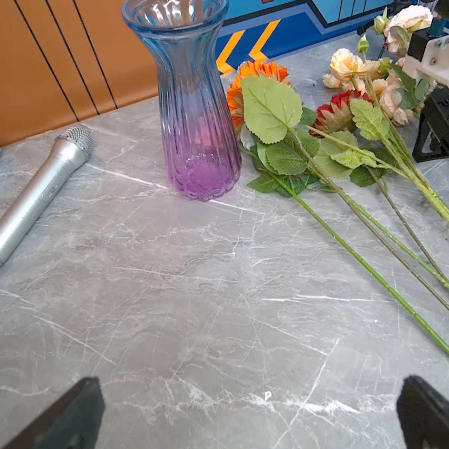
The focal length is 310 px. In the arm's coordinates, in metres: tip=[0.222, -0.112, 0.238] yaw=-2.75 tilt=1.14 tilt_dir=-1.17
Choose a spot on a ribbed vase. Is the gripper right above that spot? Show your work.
Ribbed vase: at (189, 88)
Going straight down, the gripper lands at: (258, 448)
Gap right in the picture ≈ -0.064 m
Gap up in the picture ≈ 0.276 m
Picture right, in the arm's axes = (cos(yaw), sin(yaw)) = (cos(-2.75), sin(-2.75)) = (-0.924, -0.382)
Picture up, in the arm's axes = (-sin(yaw), cos(yaw)) = (0.382, -0.924)
Move = gap right · picture right + gap up · picture up = -0.064 · (-0.924, -0.382) + 0.276 · (0.382, -0.924) = (0.165, -0.231) m
New position = tip + move = (0.222, -0.112) + (0.165, -0.231) = (0.387, -0.343) m
Length of the move = √(0.165² + (-0.231)²) = 0.284 m
Lined up (within 0.02 m)? 0.284 ≥ 0.02, so no
